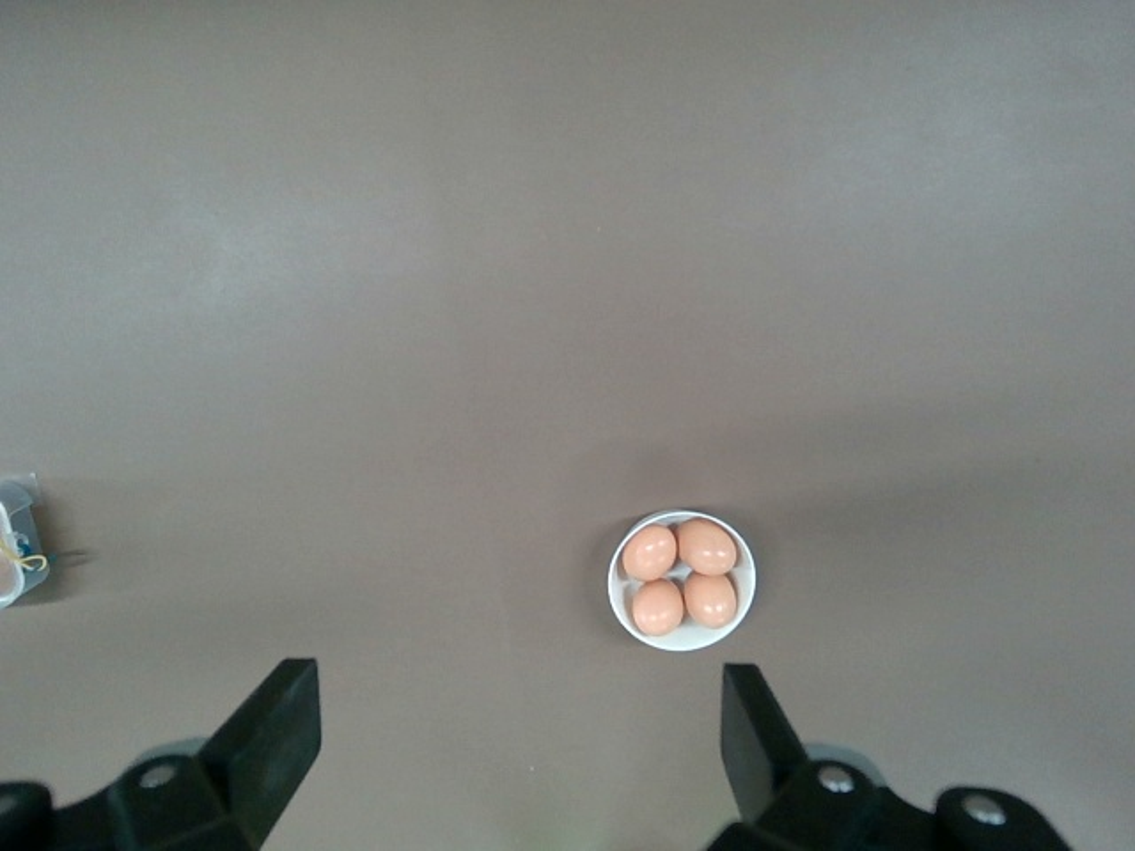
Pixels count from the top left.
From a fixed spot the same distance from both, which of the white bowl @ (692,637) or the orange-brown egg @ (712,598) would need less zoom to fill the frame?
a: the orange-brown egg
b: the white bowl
b
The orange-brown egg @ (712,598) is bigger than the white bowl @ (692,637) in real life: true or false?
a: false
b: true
a
